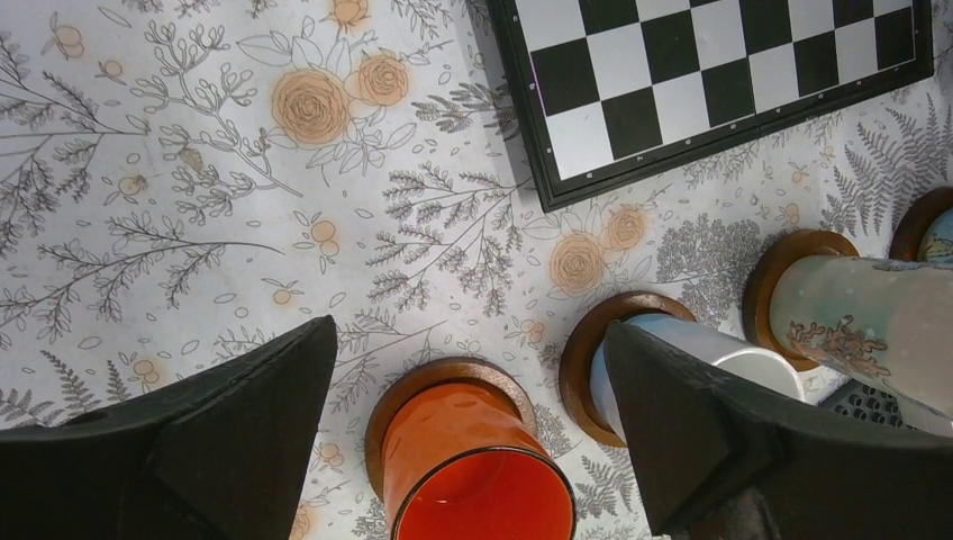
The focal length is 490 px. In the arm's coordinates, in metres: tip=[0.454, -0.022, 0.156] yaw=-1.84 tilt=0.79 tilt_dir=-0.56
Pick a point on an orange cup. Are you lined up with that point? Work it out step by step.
Orange cup: at (474, 480)
Spot straight below the gripper: (407, 279)
Gap right in the image ≈ 0.038 m
Gap up in the image ≈ -0.127 m
Image right, in the arm's axes = (cos(yaw), sin(yaw)) = (cos(-1.84), sin(-1.84)) = (-0.266, -0.964)
Image up, in the arm's axes = (-sin(yaw), cos(yaw)) = (0.964, -0.266)
Move = gap right × image right + gap up × image up = 0.038 × (-0.266, -0.964) + (-0.127) × (0.964, -0.266) = (-0.133, -0.003) m
Target = tip + move = (0.454, -0.022) + (-0.133, -0.003) = (0.321, -0.025) m
Distance to move = √((-0.133)² + (-0.003)²) = 0.133 m
Lined up (within 0.02 m)? 0.133 ≥ 0.02, so no
